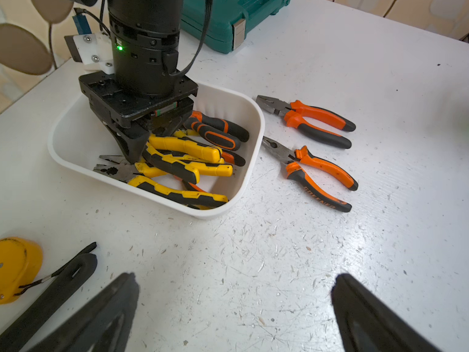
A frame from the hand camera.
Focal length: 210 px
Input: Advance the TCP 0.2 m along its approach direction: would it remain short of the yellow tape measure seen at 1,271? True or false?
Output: false
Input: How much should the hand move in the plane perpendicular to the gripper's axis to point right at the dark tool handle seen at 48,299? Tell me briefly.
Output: It needs 0.198 m to the left and 0.126 m down.
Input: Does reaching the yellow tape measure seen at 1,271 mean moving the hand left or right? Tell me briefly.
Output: Going by the photo, left.
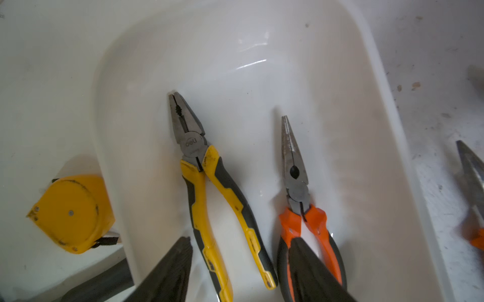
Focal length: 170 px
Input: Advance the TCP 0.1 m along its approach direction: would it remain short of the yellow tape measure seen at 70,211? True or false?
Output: false
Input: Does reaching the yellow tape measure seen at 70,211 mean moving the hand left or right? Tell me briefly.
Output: Going by the photo, left.
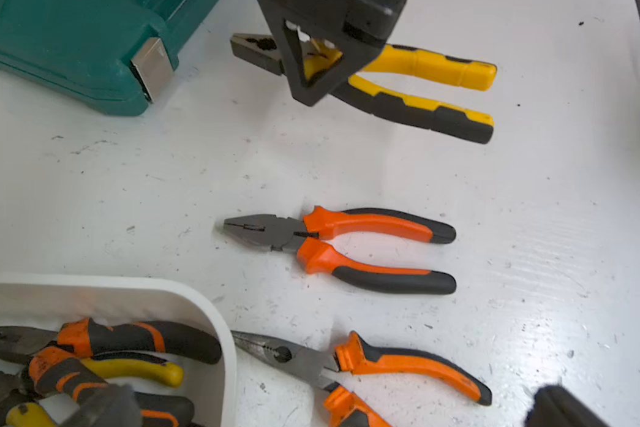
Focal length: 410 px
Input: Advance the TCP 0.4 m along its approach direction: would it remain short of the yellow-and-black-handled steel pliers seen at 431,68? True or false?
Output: false
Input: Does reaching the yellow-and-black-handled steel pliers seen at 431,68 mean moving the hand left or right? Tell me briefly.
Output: Going by the photo, right.
